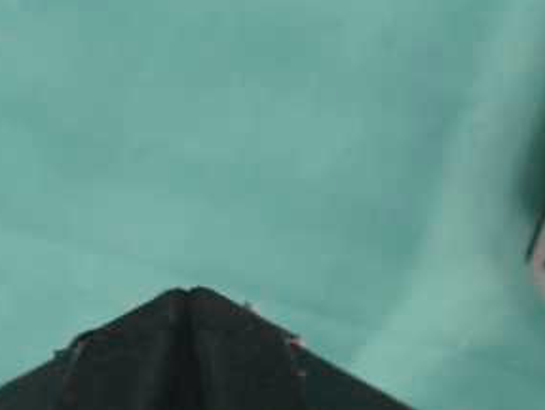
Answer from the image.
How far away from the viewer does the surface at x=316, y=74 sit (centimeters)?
About 41.8 centimeters.

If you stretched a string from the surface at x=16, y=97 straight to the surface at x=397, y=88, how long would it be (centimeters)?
roughly 13.1 centimeters

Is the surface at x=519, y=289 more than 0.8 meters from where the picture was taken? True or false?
false

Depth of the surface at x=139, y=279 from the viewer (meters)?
It's 0.447 meters away.

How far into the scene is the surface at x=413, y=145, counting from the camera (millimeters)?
Approximately 425 millimeters.

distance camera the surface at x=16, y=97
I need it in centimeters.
The surface at x=16, y=97 sits about 42.7 centimeters away.

